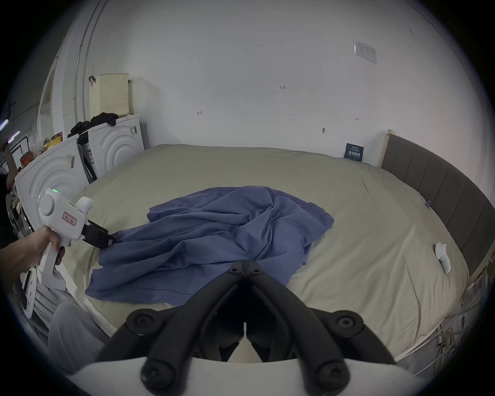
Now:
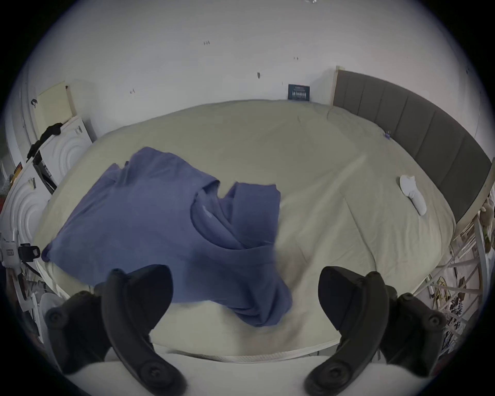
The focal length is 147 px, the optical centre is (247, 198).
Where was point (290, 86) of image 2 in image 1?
[348, 145]
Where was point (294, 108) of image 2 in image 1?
[355, 171]
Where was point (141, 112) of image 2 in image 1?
[205, 136]
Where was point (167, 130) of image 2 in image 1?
[248, 169]
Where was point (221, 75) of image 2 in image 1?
[290, 123]
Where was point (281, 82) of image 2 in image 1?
[341, 140]
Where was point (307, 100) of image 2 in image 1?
[360, 160]
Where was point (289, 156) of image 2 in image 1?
[370, 226]
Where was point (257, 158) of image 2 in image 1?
[350, 226]
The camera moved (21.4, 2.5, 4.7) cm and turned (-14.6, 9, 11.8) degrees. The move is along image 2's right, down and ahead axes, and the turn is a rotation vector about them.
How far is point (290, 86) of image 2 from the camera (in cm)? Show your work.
In image 1: (348, 145)
Lens distortion: too large to triangulate
Depth ≈ 84.9 cm
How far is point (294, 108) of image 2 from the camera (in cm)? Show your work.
In image 1: (355, 171)
Lens distortion: too large to triangulate
Depth ≈ 66.2 cm
